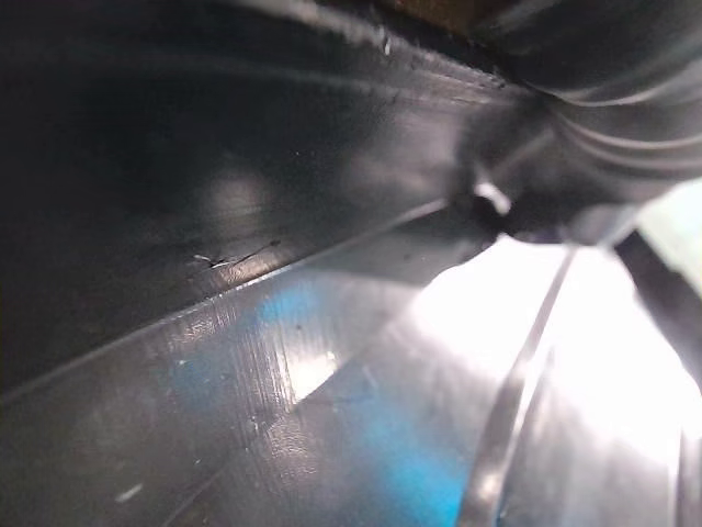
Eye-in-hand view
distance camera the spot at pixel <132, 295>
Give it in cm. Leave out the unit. 4.5
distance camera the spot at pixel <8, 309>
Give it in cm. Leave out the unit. 3.4
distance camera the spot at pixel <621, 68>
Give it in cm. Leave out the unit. 5.6
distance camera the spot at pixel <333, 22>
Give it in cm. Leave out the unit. 3.8
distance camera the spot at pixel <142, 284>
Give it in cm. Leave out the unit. 4.6
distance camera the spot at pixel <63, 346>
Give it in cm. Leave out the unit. 4.1
